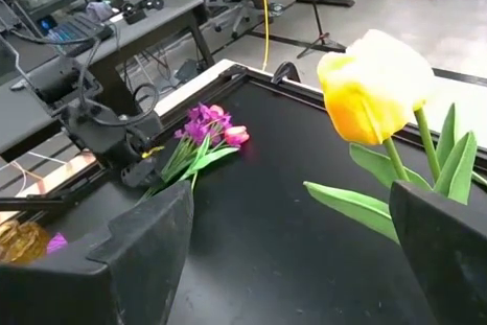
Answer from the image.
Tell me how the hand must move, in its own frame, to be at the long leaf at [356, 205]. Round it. Right: 3 centimeters, down: 4 centimeters, forward: 5 centimeters
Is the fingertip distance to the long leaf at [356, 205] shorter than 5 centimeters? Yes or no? No
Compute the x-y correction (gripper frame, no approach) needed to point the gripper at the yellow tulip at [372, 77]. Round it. Right: 3 centimeters, up: 3 centimeters
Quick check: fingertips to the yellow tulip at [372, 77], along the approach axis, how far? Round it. 3 centimeters
